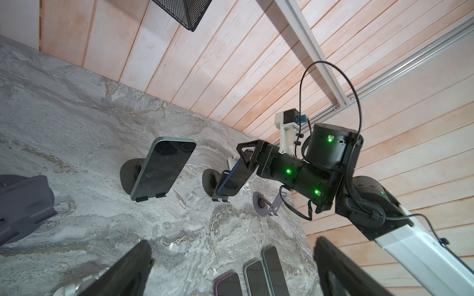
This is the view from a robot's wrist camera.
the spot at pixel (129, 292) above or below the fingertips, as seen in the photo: below
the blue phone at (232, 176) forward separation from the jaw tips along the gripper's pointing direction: 28.5 cm
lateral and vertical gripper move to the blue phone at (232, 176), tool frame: right by 0.4 cm; down by 14.8 cm
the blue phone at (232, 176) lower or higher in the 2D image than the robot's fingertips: higher
